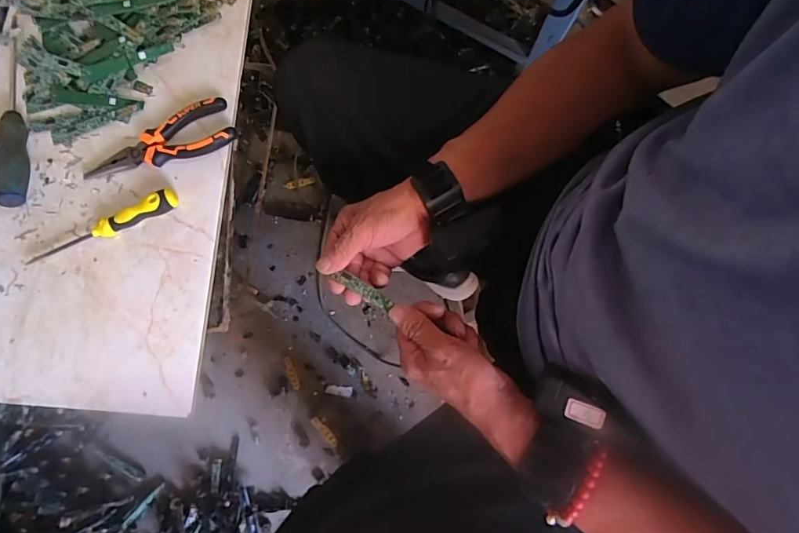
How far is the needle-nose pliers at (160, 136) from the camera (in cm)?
46.9
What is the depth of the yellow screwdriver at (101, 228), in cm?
44.6
